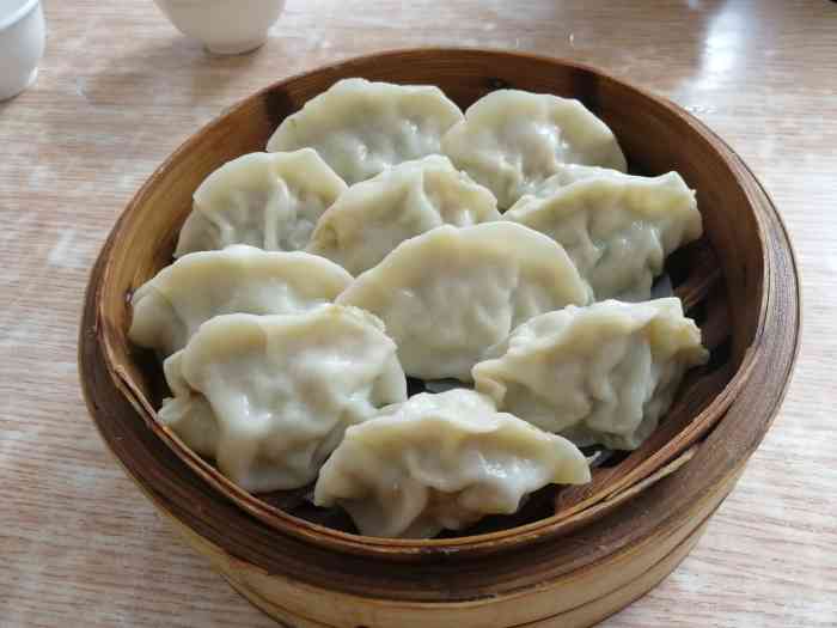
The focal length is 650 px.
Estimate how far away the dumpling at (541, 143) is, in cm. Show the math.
Endpoints: (454, 164), (599, 118)
Actual size ≈ 6.3 cm
Apparent size = √((599 − 454)² + (164 − 118)²) = 152 px
Depth = focal length × actual size ÷ apparent size = 650 × 6.3 ÷ 152 = 26.9 cm
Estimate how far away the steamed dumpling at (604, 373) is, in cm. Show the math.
Endpoints: (475, 364), (702, 364)
Actual size ≈ 7.1 cm
Apparent size = 702 − 475 = 227 px
Depth = focal length × actual size ÷ apparent size = 650 × 7.1 ÷ 227 = 20.3 cm
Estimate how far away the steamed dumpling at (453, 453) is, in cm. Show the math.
Endpoints: (315, 505), (564, 437)
Actual size ≈ 7.5 cm
Apparent size = √((564 − 315)² + (505 − 437)²) = 258 px
Depth = focal length × actual size ÷ apparent size = 650 × 7.5 ÷ 258 = 18.9 cm
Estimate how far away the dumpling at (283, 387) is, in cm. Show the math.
Endpoints: (168, 399), (405, 397)
Actual size ≈ 7.4 cm
Apparent size = √((405 − 168)² + (399 − 397)²) = 237 px
Depth = focal length × actual size ÷ apparent size = 650 × 7.4 ÷ 237 = 20.3 cm
